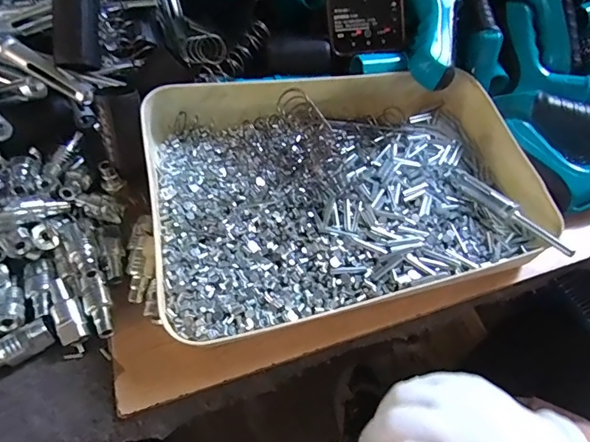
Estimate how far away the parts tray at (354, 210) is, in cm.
38.8
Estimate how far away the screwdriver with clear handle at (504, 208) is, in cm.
38.2
